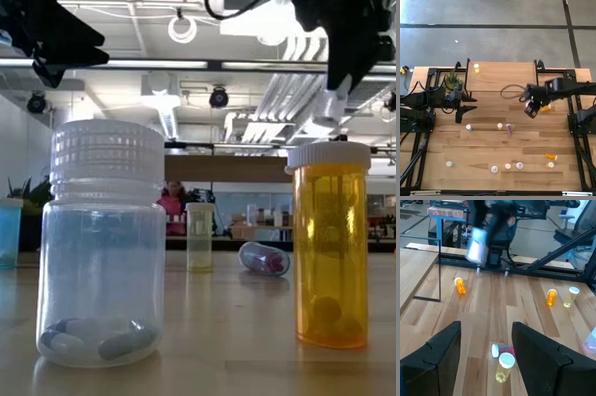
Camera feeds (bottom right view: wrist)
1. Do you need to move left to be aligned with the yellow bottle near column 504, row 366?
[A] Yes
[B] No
[B]
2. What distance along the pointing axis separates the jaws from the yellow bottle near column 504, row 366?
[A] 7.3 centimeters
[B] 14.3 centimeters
[B]
